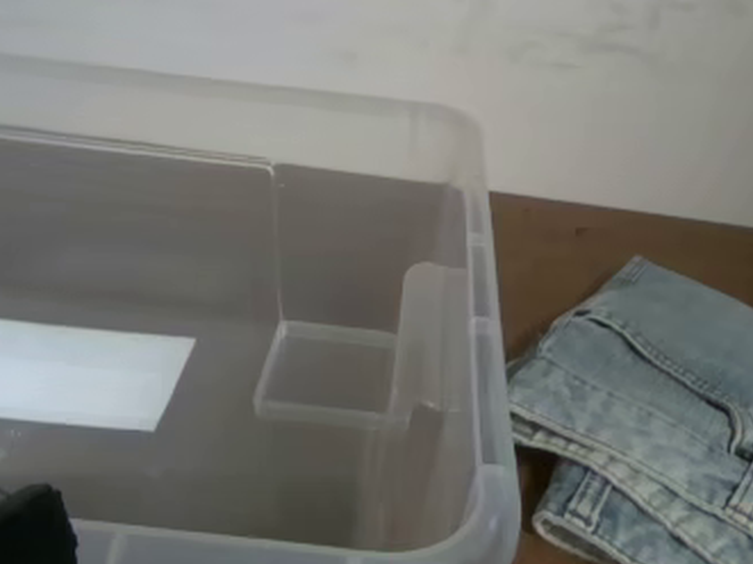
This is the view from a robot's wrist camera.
Prompt: Is the target, the denim seen at (706,417), left or right of where the fingers are?
Response: right

Prompt: Is the fingertip distance to the container seen at (114,283) shorter than 22 cm?
Response: no

Prompt: How far ahead, along the approach direction, is the denim seen at (706,417) from the gripper fingers in centimeters?
Response: 21.9

